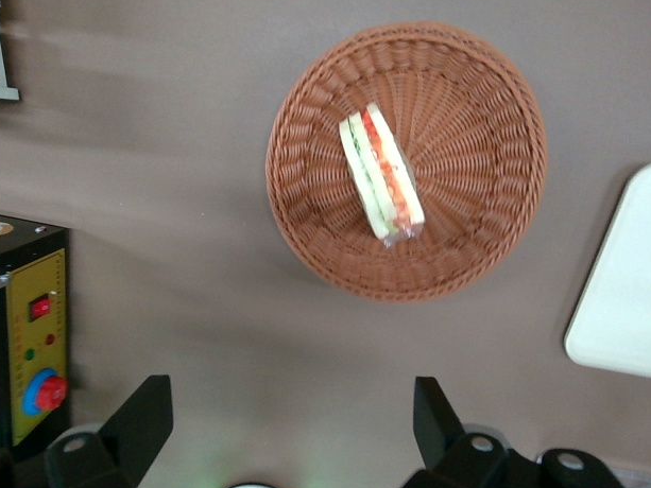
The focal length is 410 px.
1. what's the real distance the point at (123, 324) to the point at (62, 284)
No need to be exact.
Roughly 9 cm in a straight line.
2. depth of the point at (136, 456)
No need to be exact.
The depth is 12 cm.
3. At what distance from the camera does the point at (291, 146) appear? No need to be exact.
It's 45 cm away.
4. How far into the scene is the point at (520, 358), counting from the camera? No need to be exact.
55 cm, roughly.
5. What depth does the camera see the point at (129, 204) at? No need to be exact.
52 cm, roughly.
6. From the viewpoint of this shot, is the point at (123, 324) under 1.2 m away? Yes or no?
yes
